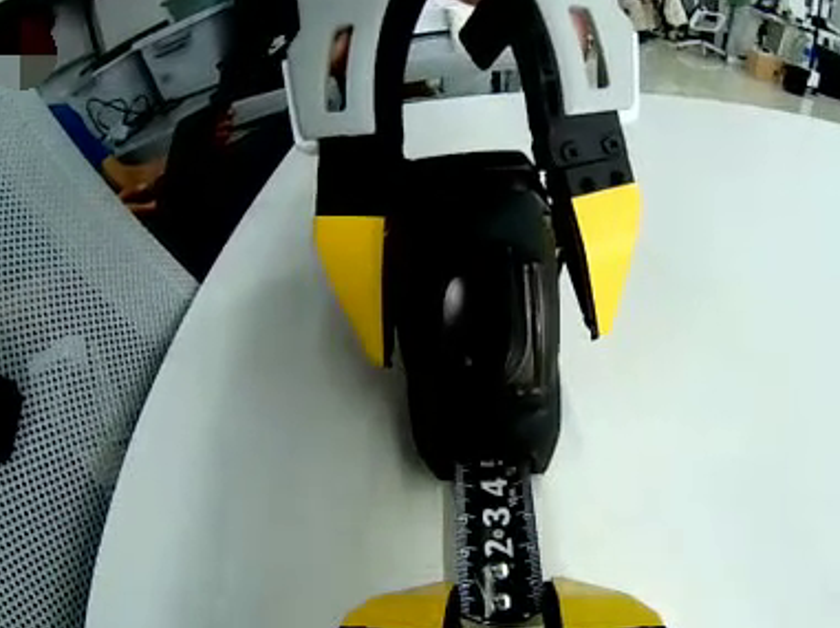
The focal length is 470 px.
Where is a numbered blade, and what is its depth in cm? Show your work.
Position in the image: (494, 507)
Opposite edges: (454, 547), (536, 541)
Apparent size = √((536 − 454)² + (547 − 541)²) = 82 px
Actual size ≈ 2.3 cm
Distance from the camera = focal length × actual size ÷ apparent size = 470 × 2.3 ÷ 82 = 13.2 cm
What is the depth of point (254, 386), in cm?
18.5
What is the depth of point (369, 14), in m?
0.09
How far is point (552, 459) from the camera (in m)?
0.16
